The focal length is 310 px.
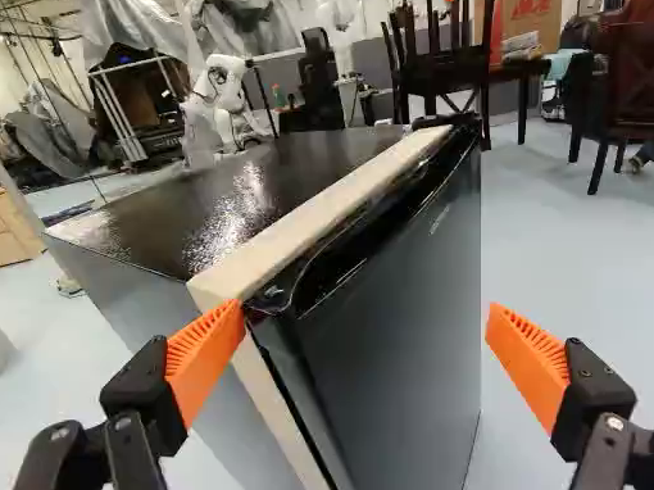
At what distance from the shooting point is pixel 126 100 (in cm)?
505.9

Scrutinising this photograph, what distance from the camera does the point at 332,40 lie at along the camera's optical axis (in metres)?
1.813

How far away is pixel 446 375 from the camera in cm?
46.3

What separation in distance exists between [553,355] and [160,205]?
16.83 inches

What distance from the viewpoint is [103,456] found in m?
0.111

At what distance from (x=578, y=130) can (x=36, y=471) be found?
116.03 inches

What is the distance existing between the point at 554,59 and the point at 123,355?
9.733 ft

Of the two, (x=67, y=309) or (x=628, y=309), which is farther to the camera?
(x=67, y=309)

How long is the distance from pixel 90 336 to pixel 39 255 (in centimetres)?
193.7

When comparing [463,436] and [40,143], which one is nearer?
[463,436]

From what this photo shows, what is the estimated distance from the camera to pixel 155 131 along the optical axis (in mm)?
5523

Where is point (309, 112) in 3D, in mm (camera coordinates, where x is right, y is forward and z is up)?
(-144, 2738, 1172)

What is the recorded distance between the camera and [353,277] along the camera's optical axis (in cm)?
21.8

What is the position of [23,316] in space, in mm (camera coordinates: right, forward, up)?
(-1862, 2116, -441)

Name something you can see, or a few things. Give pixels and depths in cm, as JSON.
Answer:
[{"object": "pale strip", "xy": [318, 214], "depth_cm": 26.8}, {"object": "door", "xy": [394, 343], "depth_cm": 29.0}]

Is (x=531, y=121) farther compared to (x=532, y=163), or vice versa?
(x=531, y=121)

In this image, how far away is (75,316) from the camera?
1.963 m

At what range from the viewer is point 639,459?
0.085m
